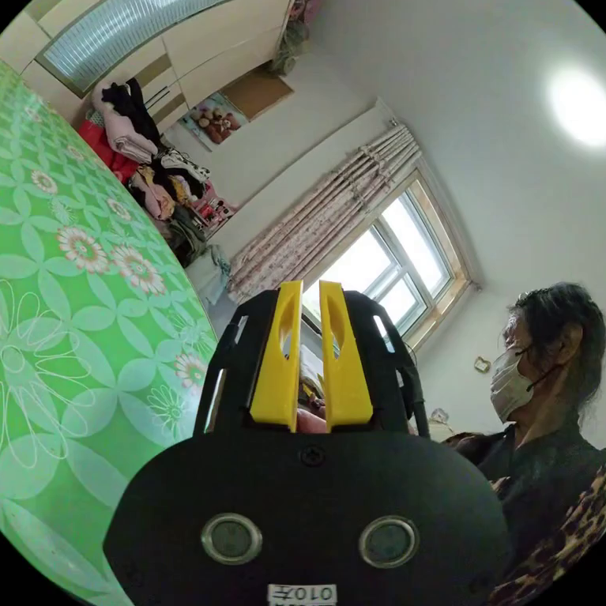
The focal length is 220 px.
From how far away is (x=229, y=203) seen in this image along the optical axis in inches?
77.11

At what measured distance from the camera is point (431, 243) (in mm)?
2868

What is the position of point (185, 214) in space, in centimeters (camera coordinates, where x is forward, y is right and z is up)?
(154.8, -94.8, 69.3)

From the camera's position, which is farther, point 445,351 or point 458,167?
point 445,351

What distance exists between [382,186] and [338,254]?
883 mm

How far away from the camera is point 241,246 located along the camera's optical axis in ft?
6.565

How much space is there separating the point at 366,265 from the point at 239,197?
1751mm

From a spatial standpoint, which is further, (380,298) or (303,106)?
(380,298)

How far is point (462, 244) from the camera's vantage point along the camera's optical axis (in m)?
2.692

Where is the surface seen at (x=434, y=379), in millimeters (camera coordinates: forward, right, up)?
(2653, 1783, -1074)

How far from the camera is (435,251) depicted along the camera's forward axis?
115.08 inches

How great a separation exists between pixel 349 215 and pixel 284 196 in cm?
67.0

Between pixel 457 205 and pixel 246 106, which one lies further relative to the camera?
pixel 457 205

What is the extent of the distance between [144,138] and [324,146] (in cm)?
171.0

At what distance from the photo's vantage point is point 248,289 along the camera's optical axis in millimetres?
1940

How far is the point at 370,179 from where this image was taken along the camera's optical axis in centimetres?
200.0

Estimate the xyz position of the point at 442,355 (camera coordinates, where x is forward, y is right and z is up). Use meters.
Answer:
(2.810, 2.010, -0.782)

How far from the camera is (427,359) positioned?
2.944 m

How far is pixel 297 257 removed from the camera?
2041 millimetres

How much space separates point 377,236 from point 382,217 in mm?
271

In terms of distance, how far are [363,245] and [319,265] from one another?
2.727 ft
